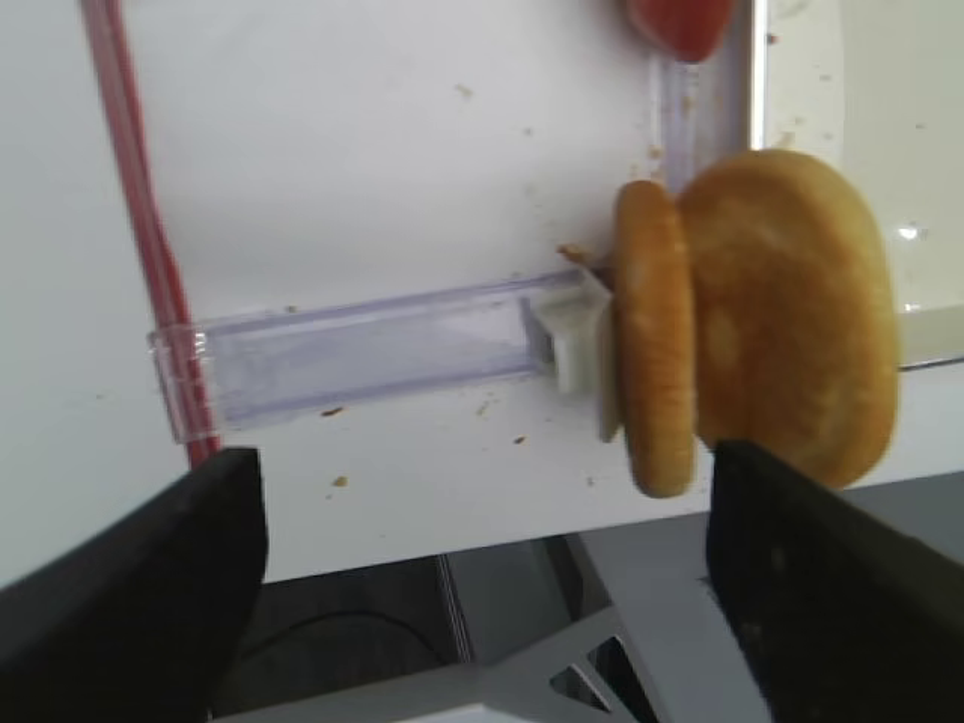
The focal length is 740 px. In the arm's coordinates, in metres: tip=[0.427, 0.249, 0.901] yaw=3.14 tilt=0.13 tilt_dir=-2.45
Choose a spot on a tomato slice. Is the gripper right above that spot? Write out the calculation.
Tomato slice: at (687, 29)
Where the gripper would land: (442, 298)
Error right in the image ~ 0.060 m
Error up in the image ~ 0.080 m
Image right, in the arm's axes = (cos(yaw), sin(yaw)) = (cos(3.14), sin(3.14)) = (-1.000, 0.002)
Image up, in the arm's axes = (-sin(yaw), cos(yaw)) = (-0.002, -1.000)
Move = error right * image right + error up * image up = 0.060 * (-1.000, 0.002) + 0.080 * (-0.002, -1.000) = (-0.060, -0.080) m
New position = tip + move = (0.427, 0.249) + (-0.060, -0.080) = (0.367, 0.169) m
Length of the move = sqrt((-0.060)**2 + (-0.080)**2) = 0.100 m
Lined up (within 0.02 m)? 0.100 >= 0.02, so no
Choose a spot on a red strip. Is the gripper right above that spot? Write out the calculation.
Red strip: at (109, 51)
Where the gripper would land: (442, 298)
Error right in the image ~ -0.095 m
Error up in the image ~ 0.077 m
Image right, in the arm's axes = (cos(yaw), sin(yaw)) = (cos(3.14), sin(3.14)) = (-1.000, 0.002)
Image up, in the arm's axes = (-sin(yaw), cos(yaw)) = (-0.002, -1.000)
Move = error right * image right + error up * image up = -0.095 * (-1.000, 0.002) + 0.077 * (-0.002, -1.000) = (0.095, -0.077) m
New position = tip + move = (0.427, 0.249) + (0.095, -0.077) = (0.522, 0.172) m
Length of the move = sqrt(0.095**2 + (-0.077)**2) = 0.122 m
Lined up (within 0.02 m)? 0.122 >= 0.02, so no
